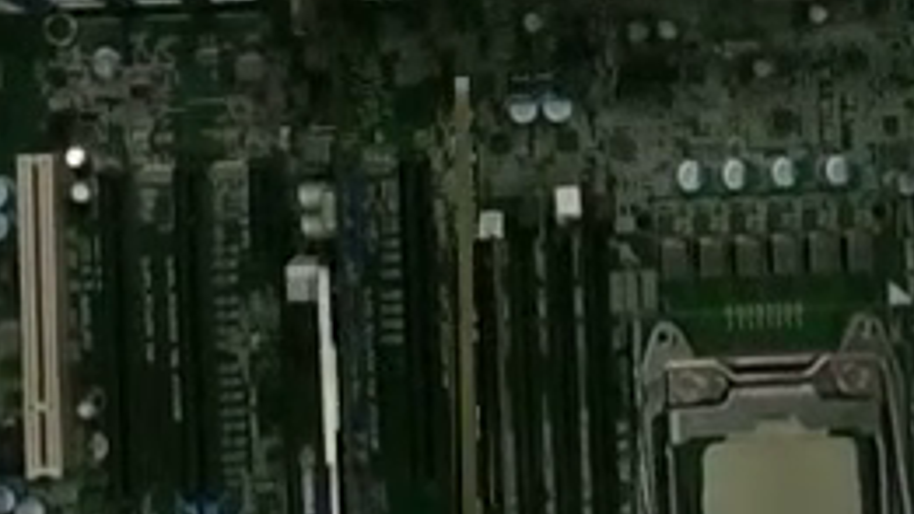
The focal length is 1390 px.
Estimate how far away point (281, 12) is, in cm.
38.1
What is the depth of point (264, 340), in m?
0.380
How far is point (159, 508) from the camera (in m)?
0.379
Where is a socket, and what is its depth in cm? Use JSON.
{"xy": [775, 508], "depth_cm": 37.6}
